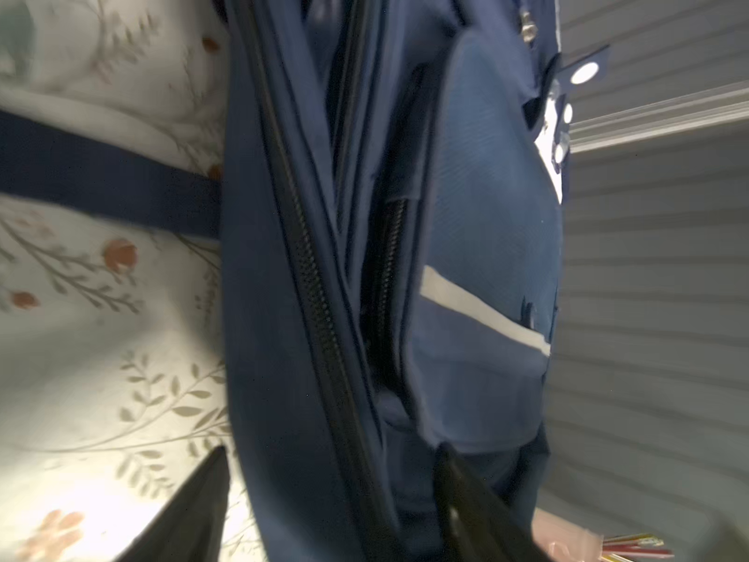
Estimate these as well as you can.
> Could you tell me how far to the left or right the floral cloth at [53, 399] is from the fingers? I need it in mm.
93 left
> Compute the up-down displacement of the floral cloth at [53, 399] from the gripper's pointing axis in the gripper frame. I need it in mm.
6 up
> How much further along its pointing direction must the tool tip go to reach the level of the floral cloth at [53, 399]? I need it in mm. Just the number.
18
